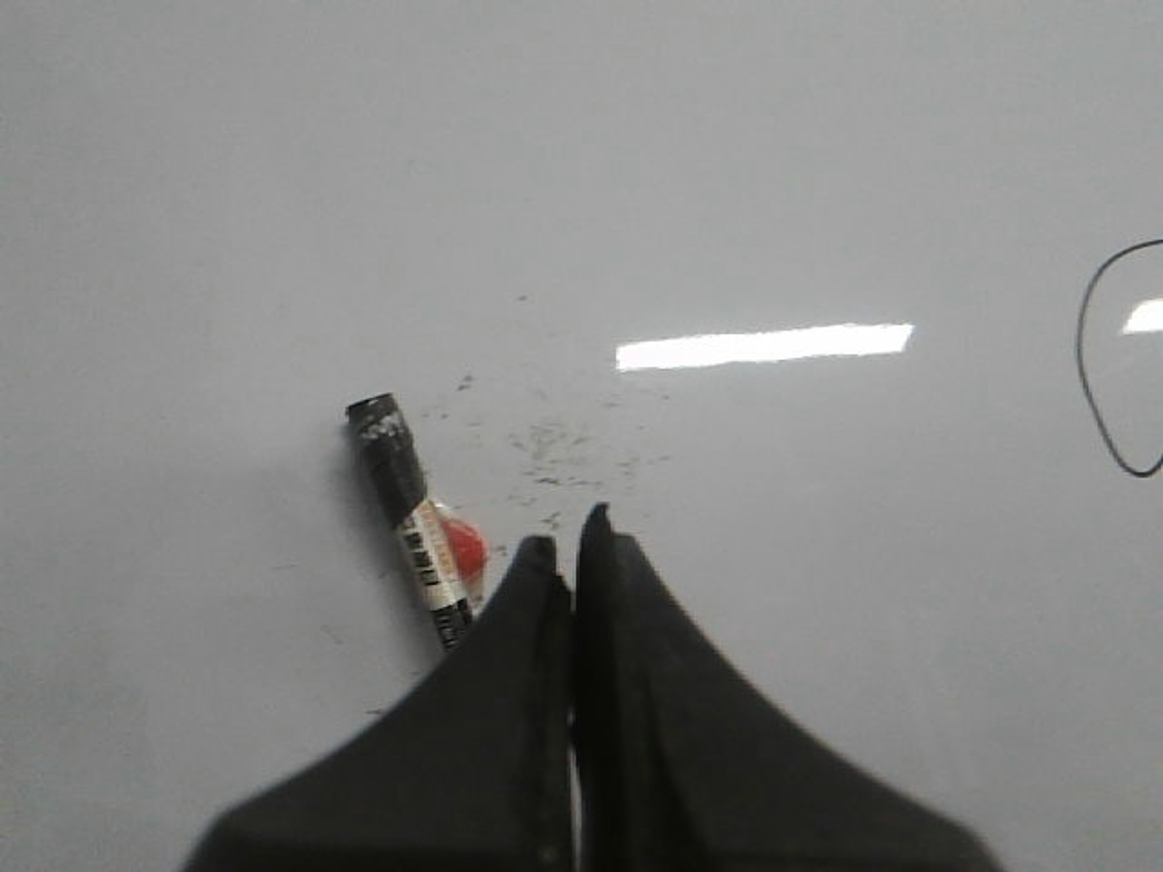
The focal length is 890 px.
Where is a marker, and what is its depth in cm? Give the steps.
Position in the image: (389, 458)
Edge pixels: (395, 528), (438, 513)
Size in the image = √((438 − 395)² + (528 − 513)²) = 46 px
Actual size ≈ 1.6 cm
Distance from the camera = focal length × actual size / size in the image = 890 × 1.6 / 46 = 31.0 cm
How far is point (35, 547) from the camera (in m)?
0.347
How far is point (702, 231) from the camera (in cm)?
36.0
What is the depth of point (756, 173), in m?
0.360
